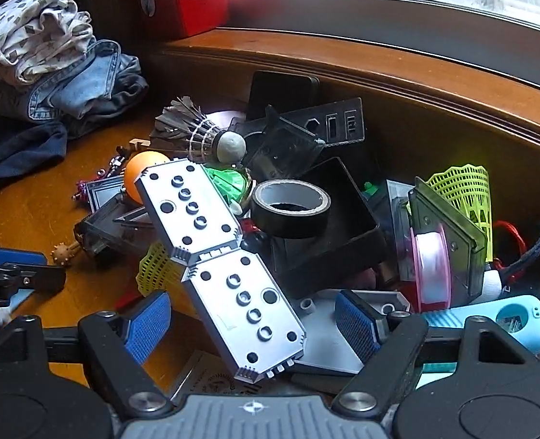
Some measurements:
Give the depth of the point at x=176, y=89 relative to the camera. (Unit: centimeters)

~46.1 centimeters

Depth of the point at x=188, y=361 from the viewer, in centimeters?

~19.5 centimeters

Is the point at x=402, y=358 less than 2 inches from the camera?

No

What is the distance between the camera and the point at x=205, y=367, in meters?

~0.190 meters

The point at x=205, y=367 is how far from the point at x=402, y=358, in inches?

~5.7 inches

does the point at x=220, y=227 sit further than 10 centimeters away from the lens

Yes

